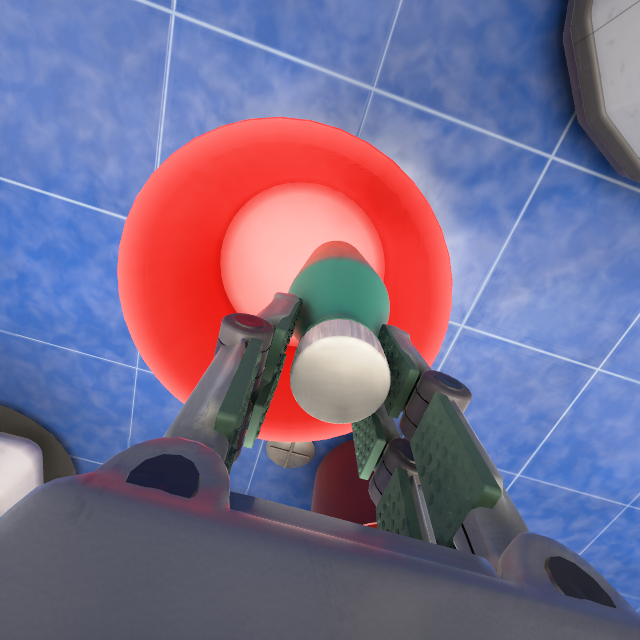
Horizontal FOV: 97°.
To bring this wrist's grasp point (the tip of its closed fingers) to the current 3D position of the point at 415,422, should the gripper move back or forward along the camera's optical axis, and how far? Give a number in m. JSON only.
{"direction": "back", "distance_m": 0.036}

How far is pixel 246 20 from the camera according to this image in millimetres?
427

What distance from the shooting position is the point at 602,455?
0.689m

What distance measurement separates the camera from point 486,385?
63.1 cm

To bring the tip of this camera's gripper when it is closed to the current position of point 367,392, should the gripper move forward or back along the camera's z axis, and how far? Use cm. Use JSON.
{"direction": "back", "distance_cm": 3.8}

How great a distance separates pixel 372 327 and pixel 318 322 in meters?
0.032

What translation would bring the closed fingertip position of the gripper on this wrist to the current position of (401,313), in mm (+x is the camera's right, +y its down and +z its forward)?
(120, -34, 301)

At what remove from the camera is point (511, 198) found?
50.1cm

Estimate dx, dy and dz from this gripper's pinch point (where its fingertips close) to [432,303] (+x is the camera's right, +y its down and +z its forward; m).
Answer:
(0.127, -0.043, 0.202)

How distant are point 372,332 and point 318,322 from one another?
0.020 meters

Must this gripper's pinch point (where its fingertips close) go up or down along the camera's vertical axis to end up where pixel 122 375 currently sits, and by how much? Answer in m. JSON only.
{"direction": "down", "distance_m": 0.103}

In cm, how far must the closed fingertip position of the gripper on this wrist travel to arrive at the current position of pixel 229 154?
27.3

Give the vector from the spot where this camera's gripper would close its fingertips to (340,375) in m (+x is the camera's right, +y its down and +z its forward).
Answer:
(0.003, -0.007, -0.039)

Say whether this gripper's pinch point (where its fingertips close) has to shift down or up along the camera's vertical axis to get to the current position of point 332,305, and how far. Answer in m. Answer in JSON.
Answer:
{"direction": "up", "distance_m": 0.030}

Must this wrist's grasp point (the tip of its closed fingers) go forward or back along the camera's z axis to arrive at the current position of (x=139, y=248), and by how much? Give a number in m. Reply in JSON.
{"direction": "forward", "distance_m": 0.183}

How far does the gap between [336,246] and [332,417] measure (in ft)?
0.496

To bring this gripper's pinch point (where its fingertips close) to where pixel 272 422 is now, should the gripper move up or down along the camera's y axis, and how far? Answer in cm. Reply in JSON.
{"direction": "down", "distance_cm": 11.9}

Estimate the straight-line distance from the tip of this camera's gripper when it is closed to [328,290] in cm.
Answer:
3.7

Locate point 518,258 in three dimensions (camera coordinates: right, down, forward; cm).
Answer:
(37.4, -11.6, 53.5)

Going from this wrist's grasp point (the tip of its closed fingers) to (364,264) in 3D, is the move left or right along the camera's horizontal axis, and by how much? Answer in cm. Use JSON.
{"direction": "right", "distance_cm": 2.1}
